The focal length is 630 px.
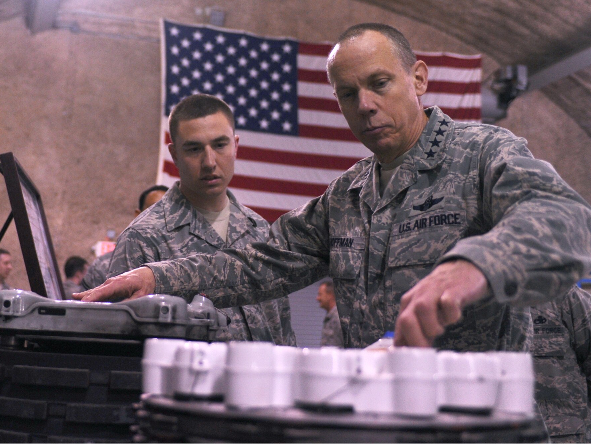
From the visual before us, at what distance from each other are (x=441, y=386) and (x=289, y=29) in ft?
28.5

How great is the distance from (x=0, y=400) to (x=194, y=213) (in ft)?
4.63

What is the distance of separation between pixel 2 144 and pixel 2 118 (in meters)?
0.32

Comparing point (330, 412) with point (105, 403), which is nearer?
point (330, 412)

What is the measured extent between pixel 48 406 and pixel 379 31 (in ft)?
3.53

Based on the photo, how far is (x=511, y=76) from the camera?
340 inches

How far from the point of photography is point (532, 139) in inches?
375

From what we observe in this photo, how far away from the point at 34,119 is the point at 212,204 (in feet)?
21.1

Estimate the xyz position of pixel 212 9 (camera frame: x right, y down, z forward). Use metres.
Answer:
(-1.13, -2.89, 8.53)

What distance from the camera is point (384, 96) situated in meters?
1.47

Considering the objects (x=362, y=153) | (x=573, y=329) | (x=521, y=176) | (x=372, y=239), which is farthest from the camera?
(x=362, y=153)

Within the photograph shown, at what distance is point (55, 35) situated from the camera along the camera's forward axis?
8.11m

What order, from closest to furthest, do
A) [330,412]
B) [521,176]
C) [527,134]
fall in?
[330,412]
[521,176]
[527,134]

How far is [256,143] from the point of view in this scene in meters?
7.23

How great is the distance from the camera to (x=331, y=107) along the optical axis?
739 cm

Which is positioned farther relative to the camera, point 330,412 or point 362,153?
point 362,153

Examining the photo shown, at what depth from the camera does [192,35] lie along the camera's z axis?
24.1ft

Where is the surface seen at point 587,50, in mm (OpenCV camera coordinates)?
(3748, -2197, 8038)

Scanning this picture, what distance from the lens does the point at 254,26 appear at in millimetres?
8698

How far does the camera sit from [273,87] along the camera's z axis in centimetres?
742

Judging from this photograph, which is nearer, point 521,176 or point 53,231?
point 521,176

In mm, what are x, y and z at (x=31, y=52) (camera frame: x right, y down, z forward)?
(-3363, -2154, 8007)

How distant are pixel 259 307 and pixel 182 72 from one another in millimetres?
5489
